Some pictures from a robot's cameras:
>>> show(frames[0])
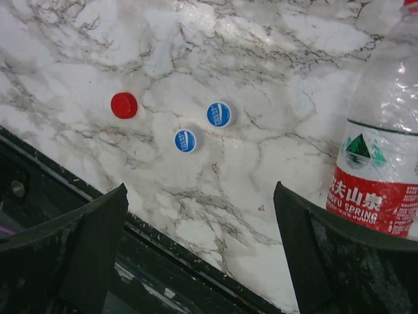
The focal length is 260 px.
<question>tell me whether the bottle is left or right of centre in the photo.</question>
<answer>right</answer>
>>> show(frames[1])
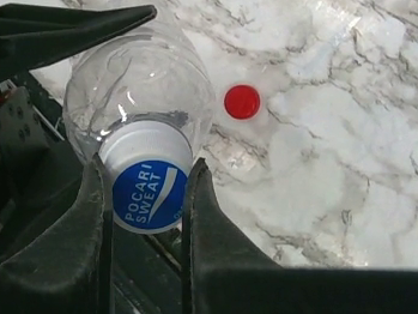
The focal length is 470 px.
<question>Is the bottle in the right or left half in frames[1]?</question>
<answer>left</answer>
